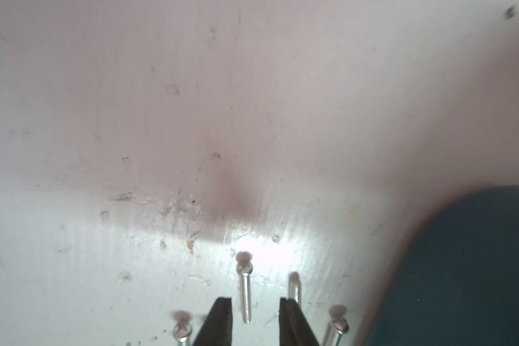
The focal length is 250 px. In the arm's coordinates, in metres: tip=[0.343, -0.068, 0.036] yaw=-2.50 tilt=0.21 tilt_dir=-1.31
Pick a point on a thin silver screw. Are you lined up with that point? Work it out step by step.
Thin silver screw: pixel (243, 269)
Going straight down, the gripper lands at: (248, 265)
Error right in the picture ≈ -0.003 m
Error up in the picture ≈ -0.002 m
Picture right, in the arm's axes = (cos(yaw), sin(yaw)) = (cos(-2.50), sin(-2.50)) = (-0.801, -0.598)
Picture up, in the arm's axes = (-sin(yaw), cos(yaw)) = (0.598, -0.801)
Move = error right × picture right + error up × picture up = -0.003 × (-0.801, -0.598) + (-0.002) × (0.598, -0.801) = (0.001, 0.003) m
New position = tip + move = (0.343, -0.068) + (0.001, 0.003) = (0.344, -0.065) m
Length of the move = √(0.001² + 0.003²) = 0.003 m
Lined up (within 0.02 m)? 0.003 < 0.02, so yes
